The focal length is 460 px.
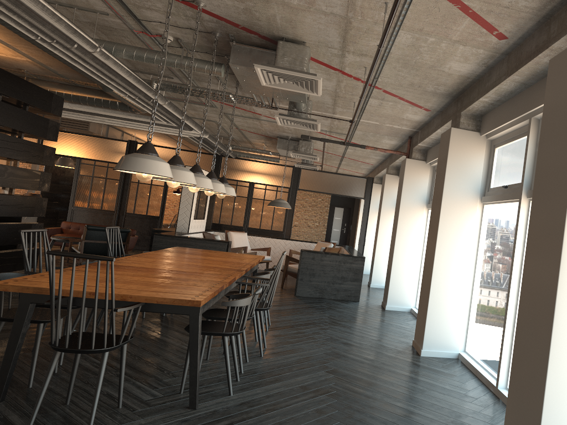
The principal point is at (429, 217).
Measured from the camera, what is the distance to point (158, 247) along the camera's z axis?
7699 mm

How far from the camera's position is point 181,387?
3392 mm

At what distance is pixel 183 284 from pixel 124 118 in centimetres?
626

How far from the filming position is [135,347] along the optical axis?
429 centimetres

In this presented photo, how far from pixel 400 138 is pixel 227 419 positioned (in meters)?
6.22

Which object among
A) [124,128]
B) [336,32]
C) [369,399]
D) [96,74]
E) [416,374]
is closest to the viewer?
[369,399]

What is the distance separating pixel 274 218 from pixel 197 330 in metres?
10.4

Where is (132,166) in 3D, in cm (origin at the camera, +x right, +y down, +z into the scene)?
(-196, -34, 304)

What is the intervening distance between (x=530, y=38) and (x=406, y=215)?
4.73 m

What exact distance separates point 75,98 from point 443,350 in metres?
6.96

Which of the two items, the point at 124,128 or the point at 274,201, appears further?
the point at 124,128

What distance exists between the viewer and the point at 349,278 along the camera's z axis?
27.7 ft

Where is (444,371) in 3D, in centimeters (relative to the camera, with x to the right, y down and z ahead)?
(16, 161, 479)

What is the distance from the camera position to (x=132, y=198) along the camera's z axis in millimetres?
12284

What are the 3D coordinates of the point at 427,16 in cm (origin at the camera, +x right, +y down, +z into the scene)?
(-2, -158, 364)

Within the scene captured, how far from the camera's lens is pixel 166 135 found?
12036 millimetres

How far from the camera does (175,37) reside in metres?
4.83

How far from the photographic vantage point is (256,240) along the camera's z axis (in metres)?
11.3

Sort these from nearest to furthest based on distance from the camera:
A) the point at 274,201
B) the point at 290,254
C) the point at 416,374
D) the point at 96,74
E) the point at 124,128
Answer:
the point at 416,374 < the point at 96,74 < the point at 274,201 < the point at 290,254 < the point at 124,128

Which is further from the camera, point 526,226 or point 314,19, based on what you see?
point 526,226

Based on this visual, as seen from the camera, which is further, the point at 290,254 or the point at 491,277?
the point at 290,254

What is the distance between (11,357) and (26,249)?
1117 millimetres

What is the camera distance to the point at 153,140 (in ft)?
44.5
